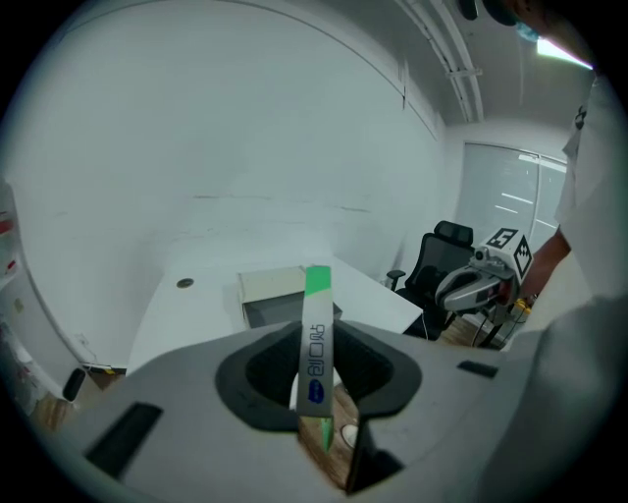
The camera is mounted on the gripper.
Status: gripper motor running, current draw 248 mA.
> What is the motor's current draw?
248 mA
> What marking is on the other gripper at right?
Black and white square tags
> What's the difference between how far the surface at (352, 208) is and how far the surface at (273, 233) is from the camera (cm)?
approximately 19.9 cm
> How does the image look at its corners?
The corners are black because of the round fisheye view.
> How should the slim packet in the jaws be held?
Grip it gently so the thin packet doesn't bend or crumple.
> Hey, which is nearer the camera, the spot located at (316, 335) or the surface at (415, 171)?
the spot located at (316, 335)
> Along the viewing direction, how far away is the surface at (234, 244) (cm)?
approximately 58.2 cm
